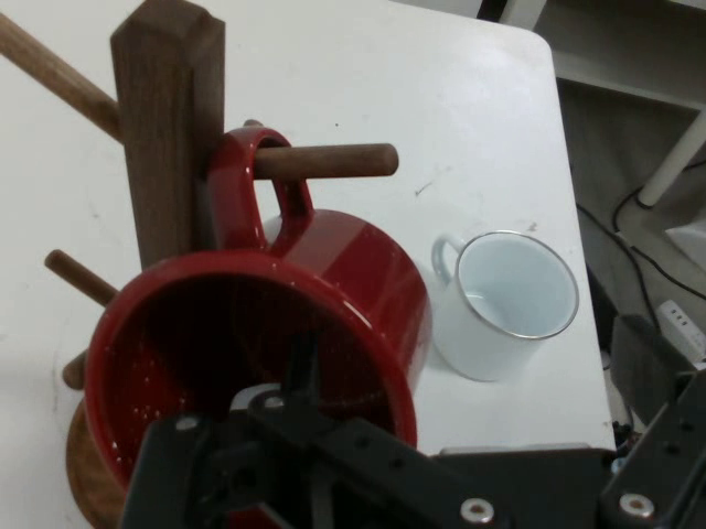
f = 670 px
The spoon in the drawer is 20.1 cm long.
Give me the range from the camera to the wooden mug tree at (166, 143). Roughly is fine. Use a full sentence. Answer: Looking through the camera, the wooden mug tree at (166, 143) is about 0.19 m away.
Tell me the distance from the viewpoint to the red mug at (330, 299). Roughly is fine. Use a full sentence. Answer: In camera coordinates, the red mug at (330, 299) has a depth of 0.17 m.
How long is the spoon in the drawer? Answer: The spoon in the drawer is 20.1 cm long.
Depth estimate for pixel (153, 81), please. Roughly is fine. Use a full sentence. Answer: The distance from the camera to pixel (153, 81) comes out to 0.17 m.
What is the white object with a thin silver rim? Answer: A mug.
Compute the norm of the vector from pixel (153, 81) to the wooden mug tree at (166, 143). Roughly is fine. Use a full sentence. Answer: The estimated distance from the wooden mug tree at (166, 143) to pixel (153, 81) is 0.02 m.
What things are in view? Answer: A red mug, a white mug, a wooden mug stand, a white table, some cables, a power strip and a black gripper are in view.
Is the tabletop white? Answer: Yes, the tabletop is white.
